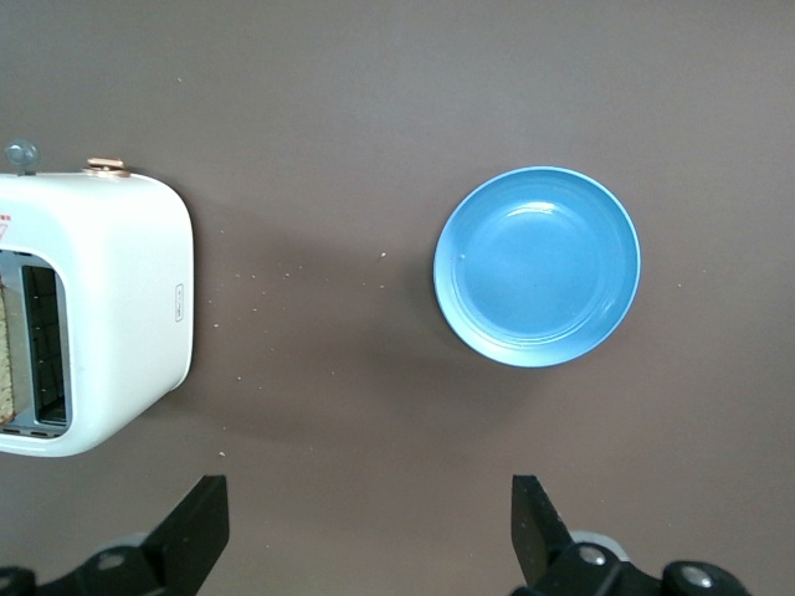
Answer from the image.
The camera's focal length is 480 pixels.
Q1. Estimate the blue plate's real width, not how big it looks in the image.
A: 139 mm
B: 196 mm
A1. B

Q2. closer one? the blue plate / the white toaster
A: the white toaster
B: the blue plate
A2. A

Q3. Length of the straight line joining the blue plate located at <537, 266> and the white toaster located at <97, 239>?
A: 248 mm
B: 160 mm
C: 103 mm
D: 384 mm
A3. D

